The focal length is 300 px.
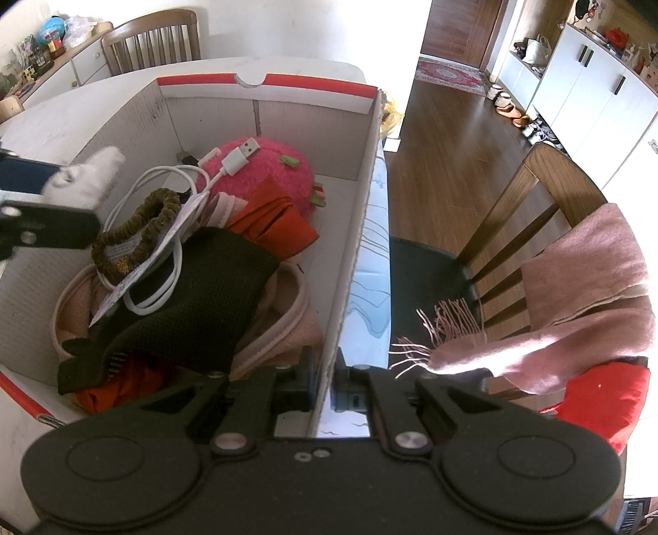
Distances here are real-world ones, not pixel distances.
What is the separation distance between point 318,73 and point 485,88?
8.020 feet

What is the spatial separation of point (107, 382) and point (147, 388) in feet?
0.085

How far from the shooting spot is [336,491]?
0.045 meters

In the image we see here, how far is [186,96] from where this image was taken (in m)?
0.235

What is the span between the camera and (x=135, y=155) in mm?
229

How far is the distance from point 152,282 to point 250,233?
2.62 inches

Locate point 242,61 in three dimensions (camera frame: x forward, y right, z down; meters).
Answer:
(0.431, -0.143, -0.400)

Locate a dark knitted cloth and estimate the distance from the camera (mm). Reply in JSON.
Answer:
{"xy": [197, 304], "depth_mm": 150}

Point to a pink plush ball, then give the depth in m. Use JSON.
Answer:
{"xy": [267, 173], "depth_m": 0.197}

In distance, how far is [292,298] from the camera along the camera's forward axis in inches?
7.52

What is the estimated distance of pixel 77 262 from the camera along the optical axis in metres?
0.186

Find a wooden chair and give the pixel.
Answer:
[534,197]

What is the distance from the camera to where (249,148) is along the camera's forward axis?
0.198 meters

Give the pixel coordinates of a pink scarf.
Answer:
[588, 288]

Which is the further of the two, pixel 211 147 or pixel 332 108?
pixel 211 147

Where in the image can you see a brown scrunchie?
(139,230)

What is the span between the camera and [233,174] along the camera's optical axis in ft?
0.649

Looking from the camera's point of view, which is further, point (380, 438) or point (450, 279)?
point (450, 279)

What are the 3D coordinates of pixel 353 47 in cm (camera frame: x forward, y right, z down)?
(93.7, 12.2, -93.4)

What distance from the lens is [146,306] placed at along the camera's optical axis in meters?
0.151

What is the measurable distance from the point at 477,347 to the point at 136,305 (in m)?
0.498

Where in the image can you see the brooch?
[86, 176]

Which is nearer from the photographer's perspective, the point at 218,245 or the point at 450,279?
the point at 218,245
